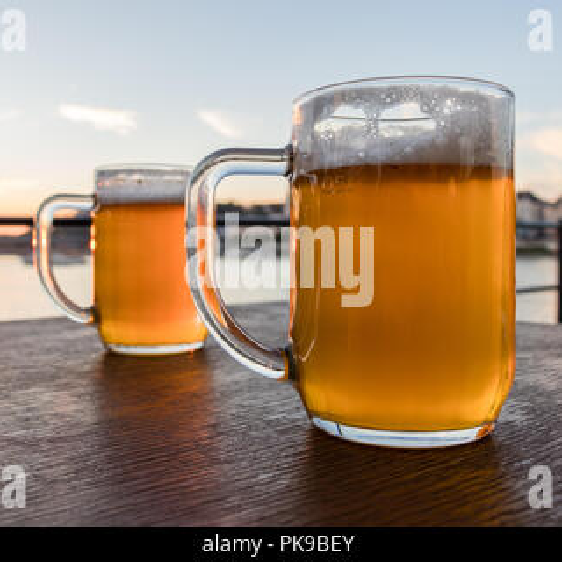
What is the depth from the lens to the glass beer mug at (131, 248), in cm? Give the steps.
Edge pixels: (123, 164), (123, 354)
Physical span across the line of sight ≈ 19.4 cm
Span in the image = 354 − 164 = 190 px
Focal length ≈ 650 px
Depth = focal length × physical span ÷ span in the image = 650 × 19.4 ÷ 190 = 66.4 cm
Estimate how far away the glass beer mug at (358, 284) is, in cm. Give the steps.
Edge pixels: (381, 76), (381, 447)
Physical span across the line of sight ≈ 20.3 cm
Span in the image = 447 − 76 = 371 px
Depth = focal length × physical span ÷ span in the image = 650 × 20.3 ÷ 371 = 35.6 cm
